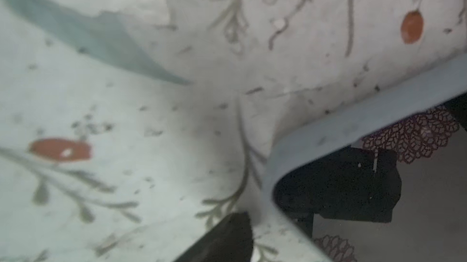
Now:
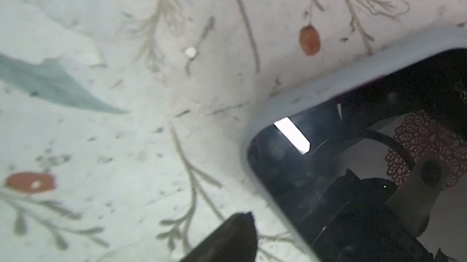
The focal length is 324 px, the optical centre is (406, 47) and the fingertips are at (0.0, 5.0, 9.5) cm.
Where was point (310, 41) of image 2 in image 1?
[412, 27]
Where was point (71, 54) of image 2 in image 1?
[136, 9]
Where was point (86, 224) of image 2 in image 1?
[119, 198]
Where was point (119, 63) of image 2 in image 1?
[192, 26]
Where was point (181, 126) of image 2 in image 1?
[248, 104]
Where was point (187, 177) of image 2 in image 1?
[243, 158]
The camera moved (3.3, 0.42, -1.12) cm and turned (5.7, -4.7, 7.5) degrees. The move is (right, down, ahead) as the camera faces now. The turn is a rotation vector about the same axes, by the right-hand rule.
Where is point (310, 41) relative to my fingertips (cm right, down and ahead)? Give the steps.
Same point in image 1: (412, 27)
Lens distortion: small
Corrected for the turn = (412, 27) rotated by (-5.7, 4.7, -7.5) degrees = (438, 57)
Disparity in x = 438 - 310 = 128 px
Pixels from centre = 438 - 406 = 32 px
Depth = (focal length · move right - pixels from centre · move ahead) / disparity = (324 · 3.3 - 32 · (-1.12)) / 128 = (1069.2 - (-35.84)) / 128 = 1105.04 / 128 = 8.6 cm
Right of the camera = (x - centre x) · depth / focal length = (310 - 406) · 8.6 / 324 = -2.5 cm
Down from the camera = (y - centre y) · depth / focal length = (41 - 47) · 8.6 / 324 = -0.2 cm
From the fingertips = (right, down, depth) - fingertips = (-2.5, -0.2, 8.6) - (0.0, 5.0, 9.5) = (-2.5, -5.2, -0.9) cm
Between the fingers? no
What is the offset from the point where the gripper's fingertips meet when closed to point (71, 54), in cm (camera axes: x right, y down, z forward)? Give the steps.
Same point in image 1: (136, 9)
Lens distortion: small
Corrected for the turn = (136, 9) rotated by (-5.7, 4.7, -7.5) degrees = (178, 74)
Disparity in x = 178 - 71 = 107 px
Pixels from centre = 178 - 406 = -228 px
Depth = (focal length · move right - pixels from centre · move ahead) / disparity = (324 · 3.3 - (-228) · (-1.12)) / 107 = (1069.2 - 255.36) / 107 = 813.84 / 107 = 7.6 cm
Right of the camera = (x - centre x) · depth / focal length = (71 - 406) · 7.6 / 324 = -7.9 cm
Down from the camera = (y - centre y) · depth / focal length = (54 - 47) · 7.6 / 324 = 0.2 cm
From the fingertips = (right, down, depth) - fingertips = (-7.9, 0.2, 7.6) - (0.0, 5.0, 9.5) = (-7.9, -4.8, -1.9) cm
Between the fingers? no
